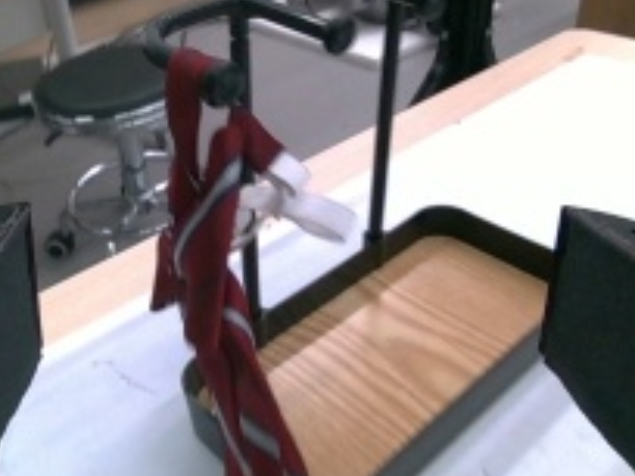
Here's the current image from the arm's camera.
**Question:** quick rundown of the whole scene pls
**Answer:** A dark stand with a wood-bottomed tray sits on a white-topped table with a light wood edge. A dark red fabric strip with grey and white stripes hangs from the stand's upper bar and droops over the tray. Behind the table there's a black-seated stool with a chrome base, and dark gripper fingers show at both sides.

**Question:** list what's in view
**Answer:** A dark-framed stand with a wood-bottomed tray, a red striped strip of fabric with white ends, a light table, a wheeled stool and two dark gripper fingers.

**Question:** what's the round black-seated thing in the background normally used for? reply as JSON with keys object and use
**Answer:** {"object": "stool", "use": "sitting on"}

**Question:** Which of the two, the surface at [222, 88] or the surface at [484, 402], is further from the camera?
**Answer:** surface at [484, 402]

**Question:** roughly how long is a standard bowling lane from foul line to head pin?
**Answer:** It's 60 feet, or about 18.3 metres.

